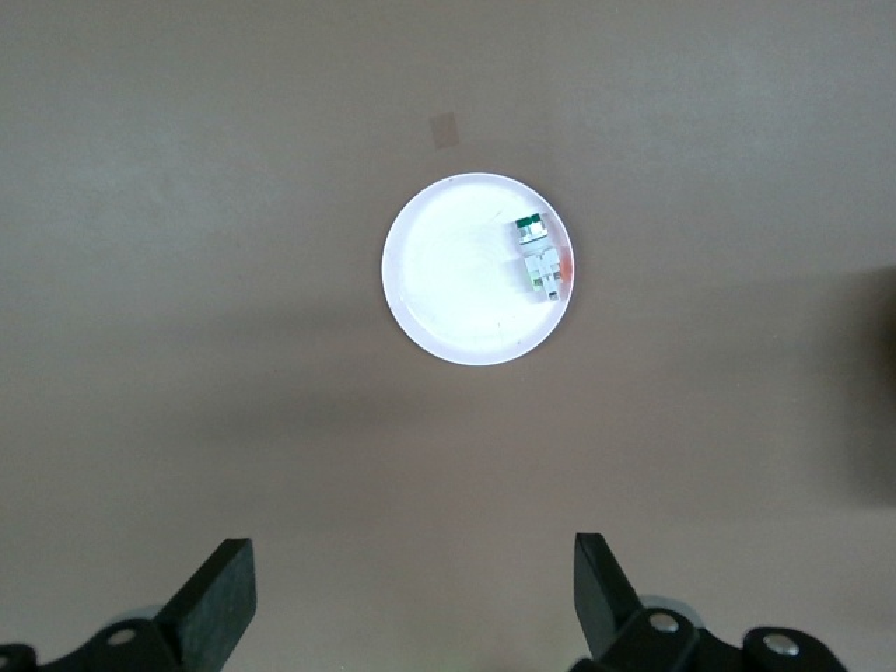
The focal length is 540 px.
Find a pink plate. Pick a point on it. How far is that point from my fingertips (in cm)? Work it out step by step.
Where the fingertips would meet: at (418, 547), depth ≈ 16.4 cm
Pink plate: at (479, 269), depth ≈ 53.6 cm
Forward = object depth - fingertip depth = 53.6 - 16.4 = 37.2 cm
Right of the fingertips ≈ 3.7 cm
Down from the fingertips ≈ -13.4 cm
Distance = √(forward² + right² + down²) = √(37.2² + 3.7² + (-13.4)²) = 39.7 cm
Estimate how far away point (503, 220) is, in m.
0.523
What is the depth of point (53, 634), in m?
0.678
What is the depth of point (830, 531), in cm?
57.8
